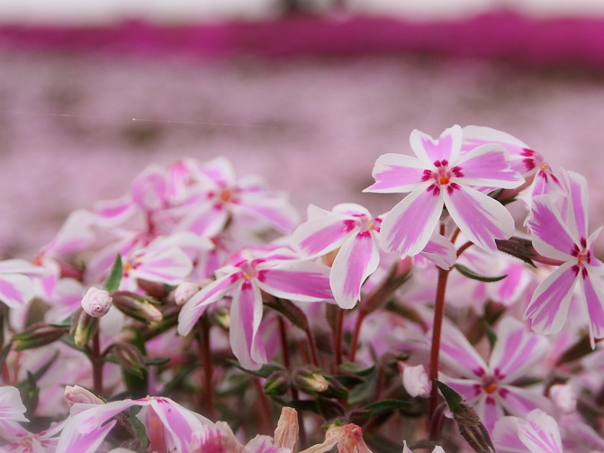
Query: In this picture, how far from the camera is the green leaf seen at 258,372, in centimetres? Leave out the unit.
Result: 12.6
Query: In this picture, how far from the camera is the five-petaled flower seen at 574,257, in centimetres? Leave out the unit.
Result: 12.0
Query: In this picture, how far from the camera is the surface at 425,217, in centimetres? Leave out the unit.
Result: 11.8
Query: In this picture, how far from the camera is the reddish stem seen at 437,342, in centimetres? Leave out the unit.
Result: 12.6
